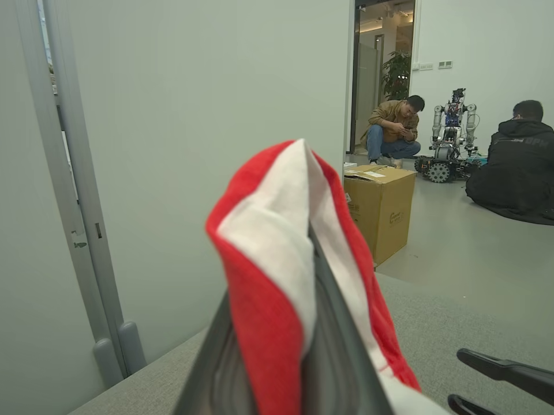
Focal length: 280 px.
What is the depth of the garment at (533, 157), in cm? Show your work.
Actual size ≈ 60.9 cm
Endpoints: (523, 221), (539, 121)
Size in pixels = √((539 - 523)² + (221 - 121)²) = 101 px
Depth = focal length · actual size / size in pixels = 280 · 60.9 / 101 = 168.8 cm
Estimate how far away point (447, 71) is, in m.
2.811
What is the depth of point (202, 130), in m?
0.668
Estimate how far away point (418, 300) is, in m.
0.499
